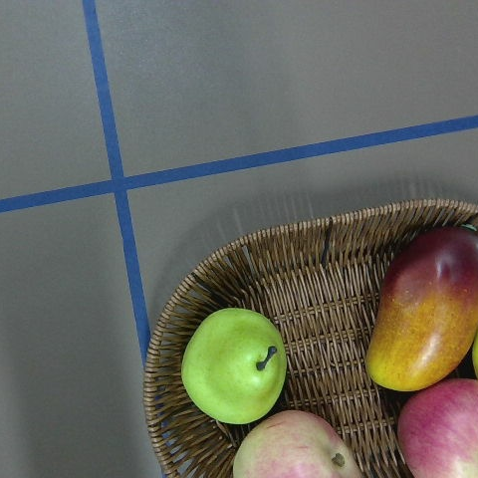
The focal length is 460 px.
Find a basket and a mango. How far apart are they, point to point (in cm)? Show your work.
Basket: pixel (313, 299), depth ~ 35.1 cm
Mango: pixel (427, 309), depth ~ 29.8 cm
Offset across the image ~ 6.2 cm
Depth offset = 35.1 - 29.8 = 5.3 cm
Distance = sqrt(offset across the image**2 + depth offset**2) = sqrt(6.2**2 + 5.3**2) = 8.2 cm
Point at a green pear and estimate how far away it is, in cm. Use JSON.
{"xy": [233, 363], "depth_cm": 27.5}
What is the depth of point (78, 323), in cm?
36.1
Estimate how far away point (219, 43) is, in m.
0.366
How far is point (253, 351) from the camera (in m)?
0.271
